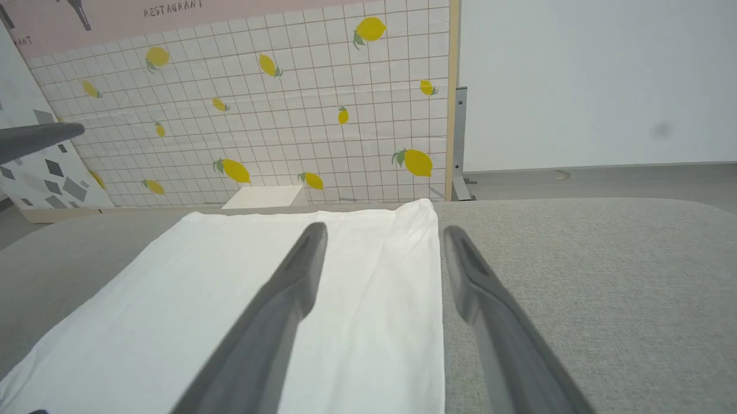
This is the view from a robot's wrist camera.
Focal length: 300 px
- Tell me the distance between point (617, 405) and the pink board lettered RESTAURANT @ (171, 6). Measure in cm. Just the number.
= 106.6
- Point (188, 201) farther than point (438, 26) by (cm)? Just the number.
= 39.0
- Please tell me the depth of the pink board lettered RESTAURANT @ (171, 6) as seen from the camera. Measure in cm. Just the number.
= 73.2
